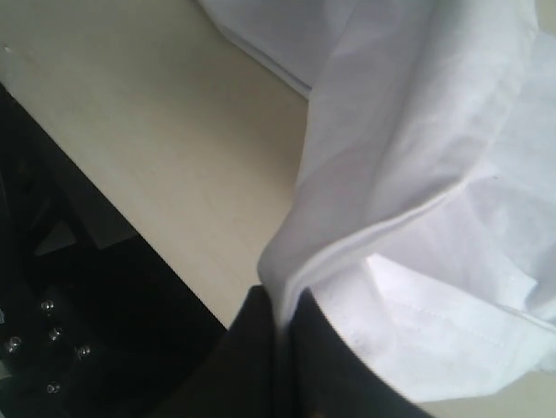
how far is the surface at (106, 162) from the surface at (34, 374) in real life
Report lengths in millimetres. 188
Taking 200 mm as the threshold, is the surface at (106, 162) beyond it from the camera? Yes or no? yes
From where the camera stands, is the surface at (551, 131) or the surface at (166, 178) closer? surface at (551, 131)
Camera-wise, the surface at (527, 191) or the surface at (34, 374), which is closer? surface at (527, 191)
